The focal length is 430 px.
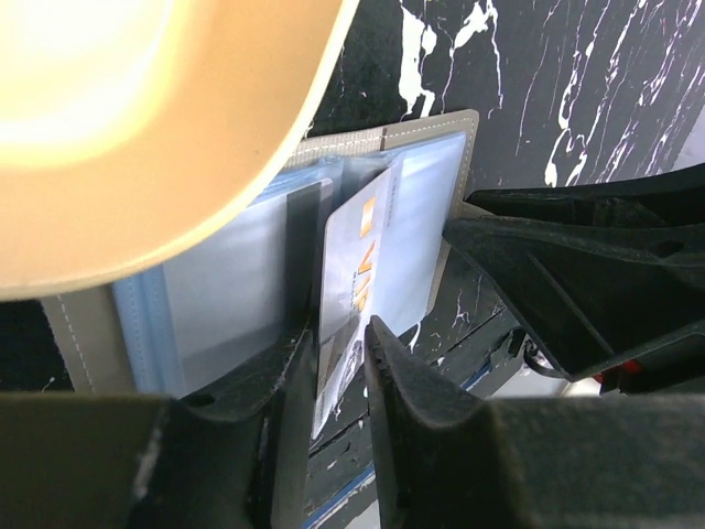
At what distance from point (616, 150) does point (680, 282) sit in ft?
0.788

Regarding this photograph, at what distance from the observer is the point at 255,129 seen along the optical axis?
0.068 meters

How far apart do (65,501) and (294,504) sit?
3.22 inches

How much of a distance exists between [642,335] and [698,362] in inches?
0.78

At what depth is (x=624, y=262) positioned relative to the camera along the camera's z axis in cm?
14.8

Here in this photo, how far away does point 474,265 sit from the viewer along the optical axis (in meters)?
0.187

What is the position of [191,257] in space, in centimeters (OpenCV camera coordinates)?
(-4.0, -0.3, 11.1)

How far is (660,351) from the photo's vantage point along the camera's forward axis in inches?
6.05

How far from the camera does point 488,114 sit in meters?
0.183

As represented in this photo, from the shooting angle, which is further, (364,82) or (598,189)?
(598,189)

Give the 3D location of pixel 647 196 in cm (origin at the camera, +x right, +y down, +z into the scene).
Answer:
(11.1, -2.6, 15.7)

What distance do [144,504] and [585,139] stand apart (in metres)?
0.313

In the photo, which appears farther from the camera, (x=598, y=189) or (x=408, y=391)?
(x=598, y=189)

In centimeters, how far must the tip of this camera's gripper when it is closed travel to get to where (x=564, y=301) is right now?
9.0

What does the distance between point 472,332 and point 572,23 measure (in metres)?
0.196

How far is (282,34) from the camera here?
0.221ft

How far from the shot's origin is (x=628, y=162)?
376 millimetres

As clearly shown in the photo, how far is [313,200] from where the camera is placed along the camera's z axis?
0.425ft

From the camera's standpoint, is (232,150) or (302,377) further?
(302,377)

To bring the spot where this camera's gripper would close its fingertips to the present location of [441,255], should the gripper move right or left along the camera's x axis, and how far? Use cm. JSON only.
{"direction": "right", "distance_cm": 4.8}

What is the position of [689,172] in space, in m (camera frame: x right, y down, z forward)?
(0.126, -0.035, 0.156)

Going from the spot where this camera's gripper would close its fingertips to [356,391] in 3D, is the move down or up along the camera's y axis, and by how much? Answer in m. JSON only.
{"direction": "down", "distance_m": 0.044}

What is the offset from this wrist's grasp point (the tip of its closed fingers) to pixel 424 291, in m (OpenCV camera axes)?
(0.041, -0.007, 0.061)

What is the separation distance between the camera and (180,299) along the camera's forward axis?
4.57 inches

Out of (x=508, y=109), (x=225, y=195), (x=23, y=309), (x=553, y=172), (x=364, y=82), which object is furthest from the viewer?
(x=553, y=172)

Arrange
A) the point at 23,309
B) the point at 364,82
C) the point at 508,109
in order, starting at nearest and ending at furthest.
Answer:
1. the point at 23,309
2. the point at 364,82
3. the point at 508,109
